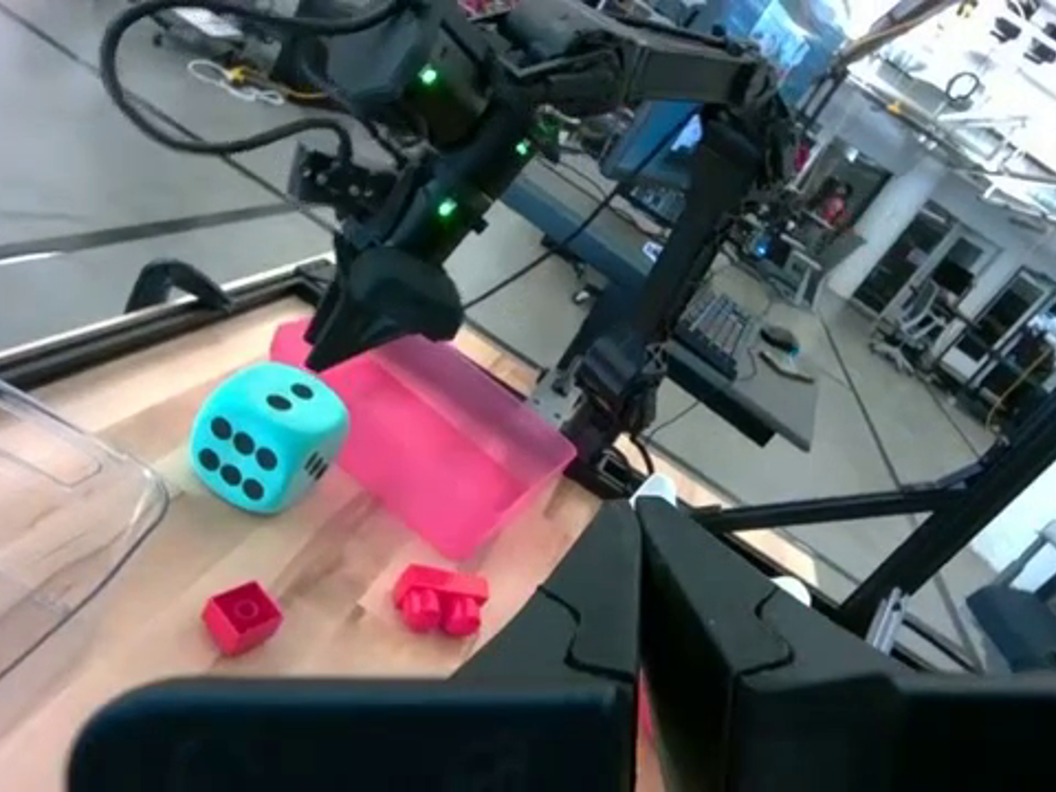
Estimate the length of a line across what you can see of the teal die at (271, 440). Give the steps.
Physical size ≈ 9.2 cm
Endpoints: (212, 395), (319, 476)
Apparent size = √((319 − 212)² + (476 − 395)²) = 134 px
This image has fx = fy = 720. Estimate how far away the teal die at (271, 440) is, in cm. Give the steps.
Distance from the camera = focal length × physical size / apparent size = 720 × 9.2 / 134 = 49.4 cm
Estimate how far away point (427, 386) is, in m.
0.77
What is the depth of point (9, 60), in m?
2.93
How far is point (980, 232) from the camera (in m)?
4.60
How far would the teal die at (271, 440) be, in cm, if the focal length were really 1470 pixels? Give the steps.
Distance from the camera = focal length × physical size / apparent size = 1470 × 9.2 / 134 = 100.9 cm
